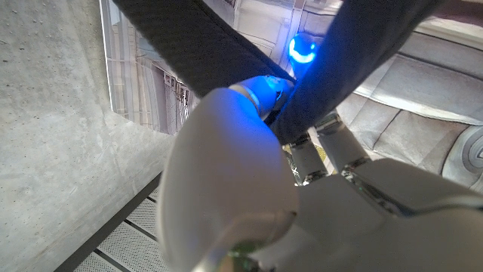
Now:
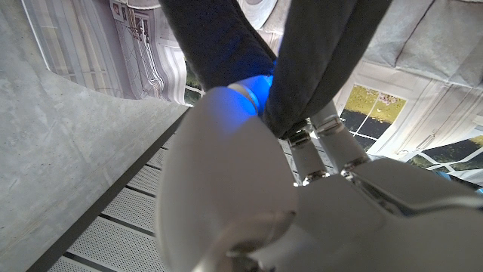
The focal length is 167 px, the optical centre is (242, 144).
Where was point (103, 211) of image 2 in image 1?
[127, 217]
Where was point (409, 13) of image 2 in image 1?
[381, 116]
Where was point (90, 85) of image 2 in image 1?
[137, 120]
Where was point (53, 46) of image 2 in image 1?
[118, 95]
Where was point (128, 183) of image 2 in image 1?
[150, 194]
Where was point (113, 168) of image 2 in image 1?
[140, 180]
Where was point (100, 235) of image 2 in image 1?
[122, 237]
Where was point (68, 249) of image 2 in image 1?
[97, 247]
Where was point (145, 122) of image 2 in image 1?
[170, 143]
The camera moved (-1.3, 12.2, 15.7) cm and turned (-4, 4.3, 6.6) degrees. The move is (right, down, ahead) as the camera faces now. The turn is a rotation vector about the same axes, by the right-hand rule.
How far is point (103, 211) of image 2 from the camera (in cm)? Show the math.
Same point in image 1: (127, 217)
Lens distortion: small, but non-square pixels can throw off triangulation
Depth ≈ 101.3 cm
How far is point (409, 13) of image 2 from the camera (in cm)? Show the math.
Same point in image 1: (381, 116)
Lens distortion: small, but non-square pixels can throw off triangulation
Depth ≈ 41.0 cm
